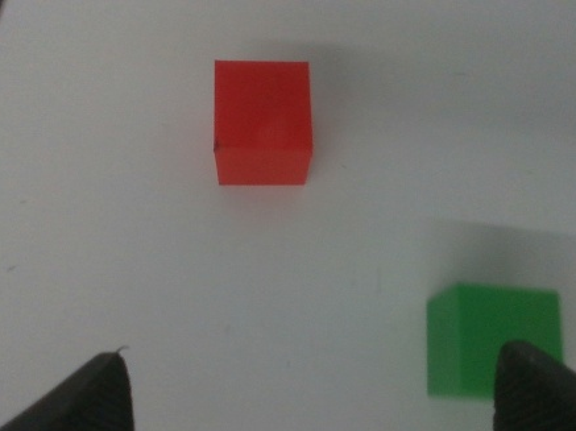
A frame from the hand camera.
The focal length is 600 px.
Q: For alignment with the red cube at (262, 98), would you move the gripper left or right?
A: Left, judging by the image.
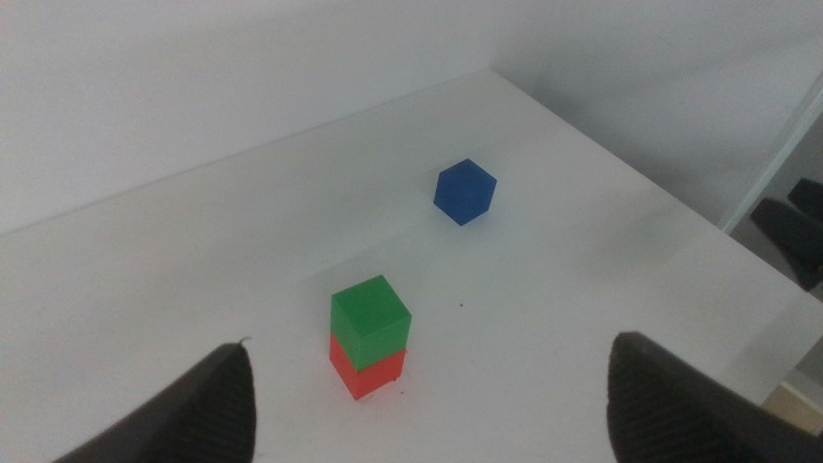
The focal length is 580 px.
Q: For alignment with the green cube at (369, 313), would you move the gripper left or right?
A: Left, judging by the image.
